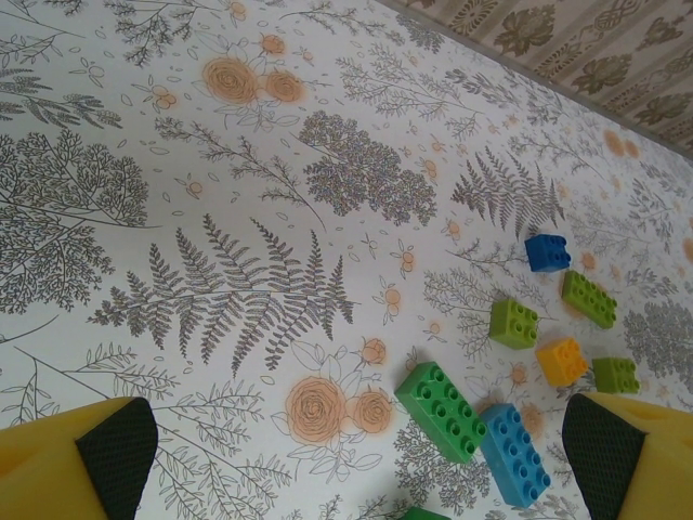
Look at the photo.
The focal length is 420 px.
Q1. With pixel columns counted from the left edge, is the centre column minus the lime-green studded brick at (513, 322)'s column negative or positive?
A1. negative

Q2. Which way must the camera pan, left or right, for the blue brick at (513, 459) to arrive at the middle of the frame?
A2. right

